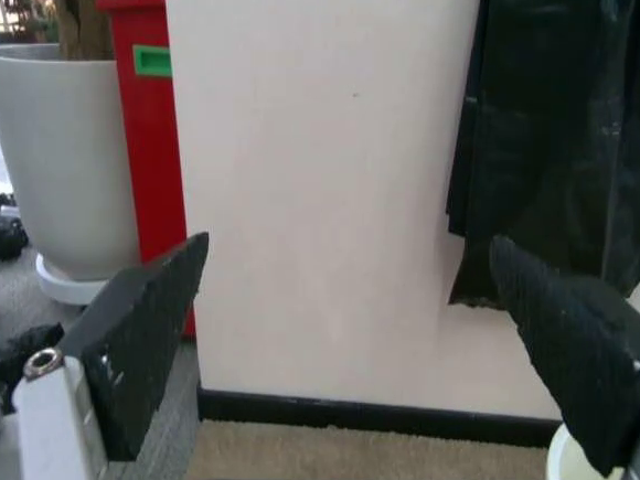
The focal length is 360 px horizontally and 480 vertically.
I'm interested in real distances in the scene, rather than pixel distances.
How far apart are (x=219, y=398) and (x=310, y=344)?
8.70 inches

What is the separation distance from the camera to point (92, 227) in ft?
2.743

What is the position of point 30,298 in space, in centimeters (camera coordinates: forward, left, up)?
(100.9, 83.6, -12.6)

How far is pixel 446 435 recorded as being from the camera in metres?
0.718

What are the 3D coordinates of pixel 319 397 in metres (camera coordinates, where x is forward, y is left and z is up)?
(0.720, 0.001, -0.240)

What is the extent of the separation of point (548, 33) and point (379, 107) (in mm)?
220

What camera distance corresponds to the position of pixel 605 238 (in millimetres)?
500

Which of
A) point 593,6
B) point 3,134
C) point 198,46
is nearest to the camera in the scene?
point 593,6

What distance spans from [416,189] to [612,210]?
0.273 metres

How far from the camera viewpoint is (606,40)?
433mm

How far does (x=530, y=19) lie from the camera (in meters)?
0.439

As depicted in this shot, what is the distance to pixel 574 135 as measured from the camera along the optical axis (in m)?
0.463

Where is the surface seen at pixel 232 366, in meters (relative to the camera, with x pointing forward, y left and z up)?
(0.705, 0.175, -0.189)

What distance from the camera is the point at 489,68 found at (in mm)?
461

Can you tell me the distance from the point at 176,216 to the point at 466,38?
55.5 centimetres

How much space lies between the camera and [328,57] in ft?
1.681

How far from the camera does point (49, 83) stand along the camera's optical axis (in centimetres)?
71.9

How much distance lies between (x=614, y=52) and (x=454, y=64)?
0.185 metres

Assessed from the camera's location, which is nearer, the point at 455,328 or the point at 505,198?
the point at 505,198

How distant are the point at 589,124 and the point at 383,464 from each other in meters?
0.536

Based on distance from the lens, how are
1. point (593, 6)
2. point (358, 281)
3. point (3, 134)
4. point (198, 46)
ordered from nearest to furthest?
point (593, 6) < point (198, 46) < point (358, 281) < point (3, 134)

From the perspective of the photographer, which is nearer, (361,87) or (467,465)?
(361,87)

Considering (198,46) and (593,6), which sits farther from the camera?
(198,46)
